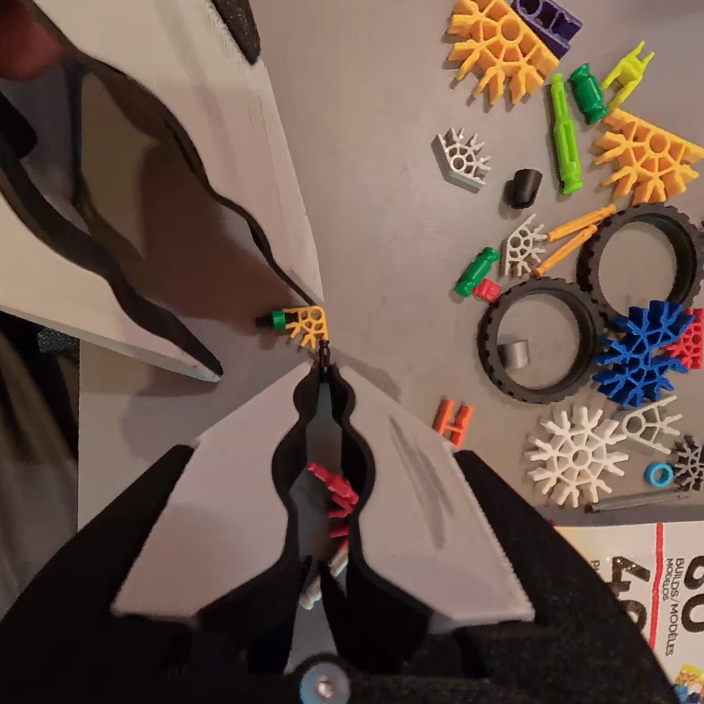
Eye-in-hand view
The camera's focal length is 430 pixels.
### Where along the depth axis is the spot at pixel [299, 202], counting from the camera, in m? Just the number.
0.119

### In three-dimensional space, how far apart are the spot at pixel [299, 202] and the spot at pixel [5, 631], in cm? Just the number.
10.7

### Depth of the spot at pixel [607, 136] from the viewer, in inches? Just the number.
6.4

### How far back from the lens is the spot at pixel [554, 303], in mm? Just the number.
167

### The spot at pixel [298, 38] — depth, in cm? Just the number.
15.5

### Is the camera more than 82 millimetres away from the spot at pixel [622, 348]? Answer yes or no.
Yes.

